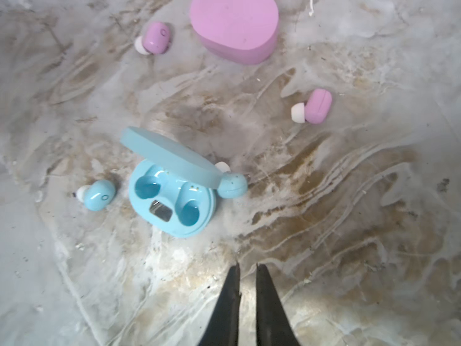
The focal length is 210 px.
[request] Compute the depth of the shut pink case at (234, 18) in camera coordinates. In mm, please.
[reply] I'd say 130 millimeters.
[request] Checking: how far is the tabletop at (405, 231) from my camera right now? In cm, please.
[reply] I'd say 13.1 centimeters.
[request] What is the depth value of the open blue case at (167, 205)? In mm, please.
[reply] 131 millimeters or so.
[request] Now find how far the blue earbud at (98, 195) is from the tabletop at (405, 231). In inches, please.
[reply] 8.0 inches
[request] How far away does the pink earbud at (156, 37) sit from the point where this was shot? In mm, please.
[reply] It's 150 millimeters away.
